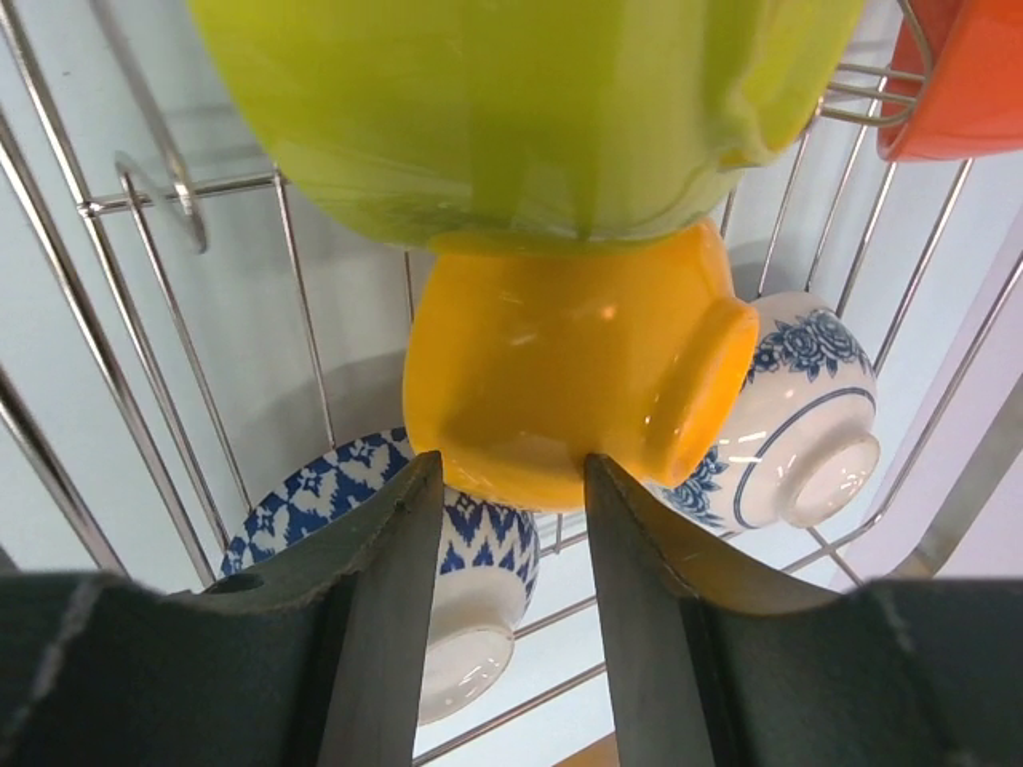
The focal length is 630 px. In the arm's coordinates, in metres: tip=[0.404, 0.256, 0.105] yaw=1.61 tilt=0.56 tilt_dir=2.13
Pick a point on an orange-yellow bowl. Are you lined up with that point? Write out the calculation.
Orange-yellow bowl: pixel (560, 368)
Where the gripper would land: (512, 457)
Error right in the picture ~ 0.014 m
Error up in the picture ~ 0.019 m
Picture right, in the arm's axes = (cos(yaw), sin(yaw)) = (cos(1.61), sin(1.61)) = (-0.039, 0.999)
Picture up, in the arm's axes = (-sin(yaw), cos(yaw)) = (-0.999, -0.039)
Move = error right * picture right + error up * picture up = 0.014 * (-0.039, 0.999) + 0.019 * (-0.999, -0.039) = (-0.020, 0.013) m
New position = tip + move = (0.404, 0.256) + (-0.020, 0.013) = (0.384, 0.269) m
Distance to move = sqrt((-0.020)**2 + 0.013**2) = 0.024 m
Lined up (within 0.02 m)? 0.024 >= 0.02, so no
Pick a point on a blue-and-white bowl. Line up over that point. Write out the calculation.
Blue-and-white bowl: pixel (800, 432)
Where the gripper would land: (512, 457)
Error right in the picture ~ 0.139 m
Error up in the picture ~ -0.060 m, ignoring height (the point only appears above the landing spot because of the viewpoint)
Picture right, in the arm's axes = (cos(yaw), sin(yaw)) = (cos(1.61), sin(1.61)) = (-0.039, 0.999)
Picture up, in the arm's axes = (-sin(yaw), cos(yaw)) = (-0.999, -0.039)
Move = error right * picture right + error up * picture up = 0.139 * (-0.039, 0.999) + (-0.060) * (-0.999, -0.039) = (0.055, 0.141) m
New position = tip + move = (0.404, 0.256) + (0.055, 0.141) = (0.459, 0.397) m
Distance to move = sqrt(0.055**2 + 0.141**2) = 0.151 m
Lined up before the move (within 0.02 m)? 0.151 >= 0.02, so no
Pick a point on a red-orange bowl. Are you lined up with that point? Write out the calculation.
Red-orange bowl: pixel (959, 82)
Where the gripper would land: (512, 457)
Error right in the picture ~ 0.105 m
Error up in the picture ~ 0.075 m
Picture right, in the arm's axes = (cos(yaw), sin(yaw)) = (cos(1.61), sin(1.61)) = (-0.039, 0.999)
Picture up, in the arm's axes = (-sin(yaw), cos(yaw)) = (-0.999, -0.039)
Move = error right * picture right + error up * picture up = 0.105 * (-0.039, 0.999) + 0.075 * (-0.999, -0.039) = (-0.079, 0.102) m
New position = tip + move = (0.404, 0.256) + (-0.079, 0.102) = (0.325, 0.358) m
Distance to move = sqrt((-0.079)**2 + 0.102**2) = 0.129 m
Lined up (within 0.02 m)? 0.129 >= 0.02, so no
